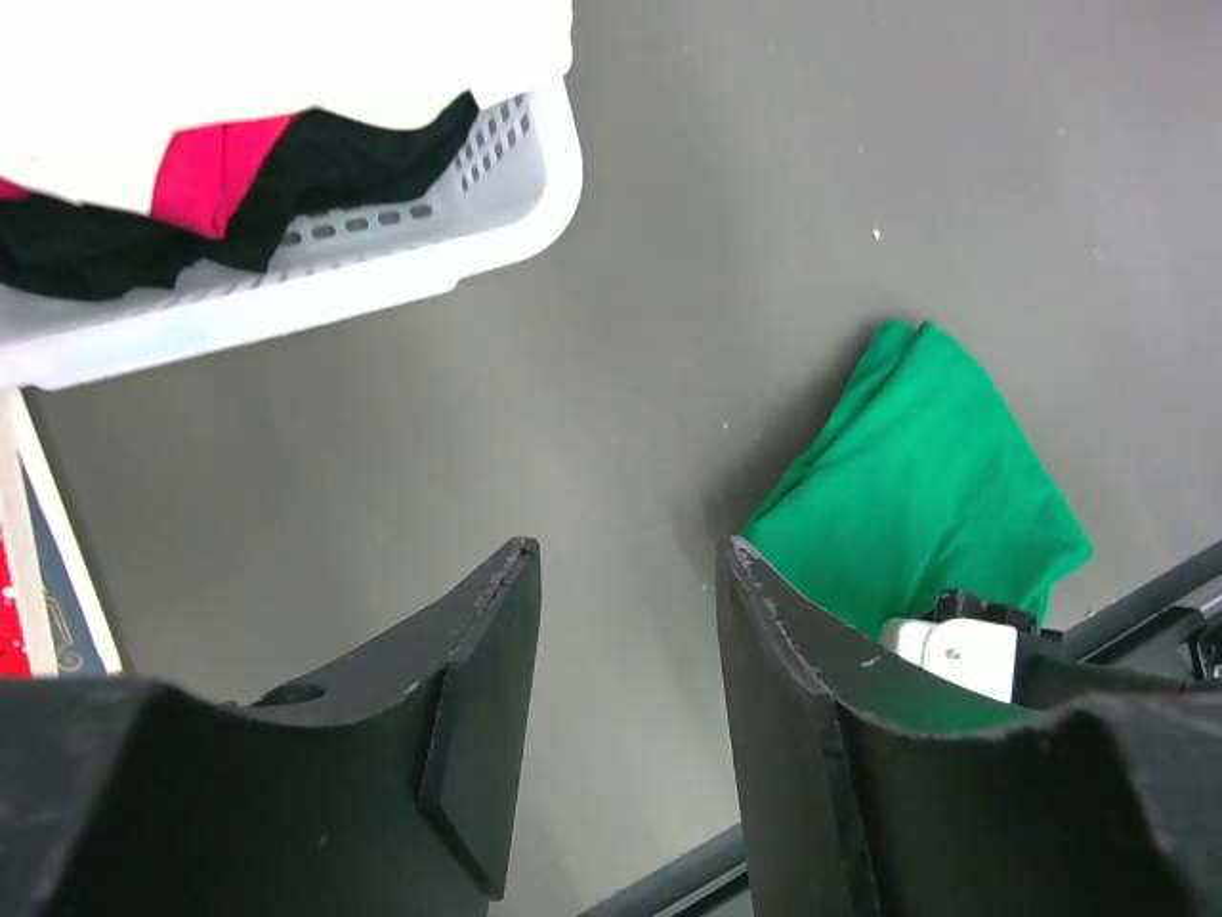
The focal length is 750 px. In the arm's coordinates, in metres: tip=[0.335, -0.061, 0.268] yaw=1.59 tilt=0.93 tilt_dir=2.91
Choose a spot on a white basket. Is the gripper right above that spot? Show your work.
White basket: at (503, 201)
Going straight down, the gripper lands at: (484, 505)
Gap right in the picture ≈ -0.001 m
Gap up in the picture ≈ 0.132 m
Picture right, in the arm's axes = (cos(yaw), sin(yaw)) = (cos(1.59), sin(1.59)) = (-0.019, 1.000)
Picture up, in the arm's axes = (-sin(yaw), cos(yaw)) = (-1.000, -0.019)
Move = gap right × picture right + gap up × picture up = -0.001 × (-0.019, 1.000) + 0.132 × (-1.000, -0.019) = (-0.132, -0.004) m
Goal = tip + move = (0.335, -0.061) + (-0.132, -0.004) = (0.203, -0.065) m
Distance to move = √((-0.132)² + (-0.004)²) = 0.132 m
Lined up (within 0.02 m)? 0.132 ≥ 0.02, so no
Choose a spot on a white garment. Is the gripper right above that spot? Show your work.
White garment: at (121, 75)
Going straight down, the gripper lands at: (484, 505)
Gap right in the picture ≈ -0.142 m
Gap up in the picture ≈ 0.164 m
Picture right, in the arm's axes = (cos(yaw), sin(yaw)) = (cos(1.59), sin(1.59)) = (-0.019, 1.000)
Picture up, in the arm's axes = (-sin(yaw), cos(yaw)) = (-1.000, -0.019)
Move = gap right × picture right + gap up × picture up = -0.142 × (-0.019, 1.000) + 0.164 × (-1.000, -0.019) = (-0.161, -0.145) m
Goal = tip + move = (0.335, -0.061) + (-0.161, -0.145) = (0.174, -0.206) m
Distance to move = √((-0.161)² + (-0.145)²) = 0.217 m
Lined up (within 0.02 m)? 0.217 ≥ 0.02, so no
